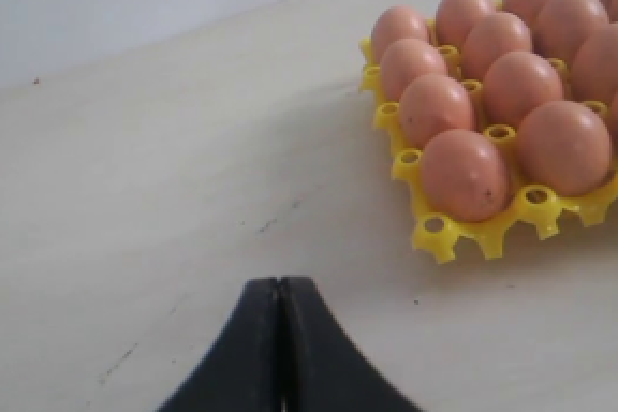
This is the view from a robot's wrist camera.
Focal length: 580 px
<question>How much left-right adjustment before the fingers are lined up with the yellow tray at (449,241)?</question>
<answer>right by 8.5cm</answer>
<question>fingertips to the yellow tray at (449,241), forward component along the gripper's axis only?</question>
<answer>14.8cm</answer>
